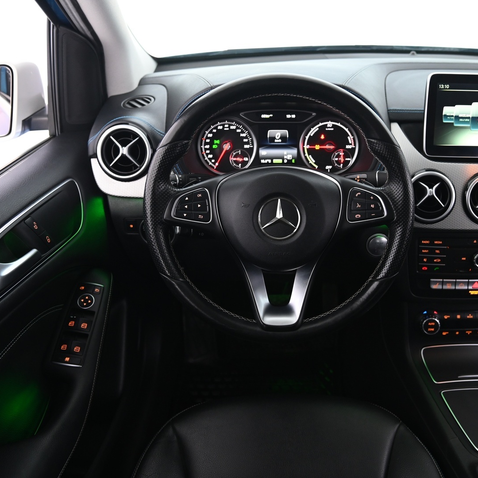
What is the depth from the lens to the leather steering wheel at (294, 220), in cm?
68.2
